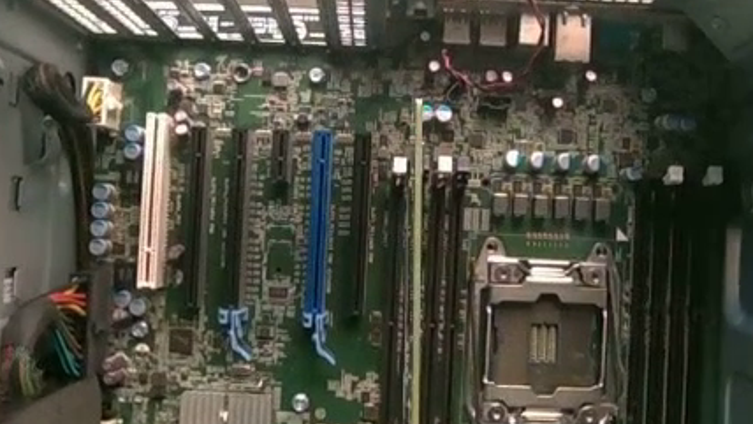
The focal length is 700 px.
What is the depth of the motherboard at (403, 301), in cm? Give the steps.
Real span: about 30.1 cm
Opposite edges: (115, 308), (711, 294)
Apparent span = sqrt((711 - 115)^2 + (308 - 294)^2) = 596 px
Depth = focal length * real span / apparent span = 700 * 30.1 / 596 = 35.4 cm
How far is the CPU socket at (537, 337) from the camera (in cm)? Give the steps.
Real span: about 7.1 cm
Opposite edges: (470, 339), (611, 336)
Apparent span = sqrt((611 - 470)^2 + (339 - 336)^2) = 141 px
Depth = focal length * real span / apparent span = 700 * 7.1 / 141 = 35.2 cm
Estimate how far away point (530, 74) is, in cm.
35.5
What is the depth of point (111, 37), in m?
0.35
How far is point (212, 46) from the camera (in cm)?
35.4
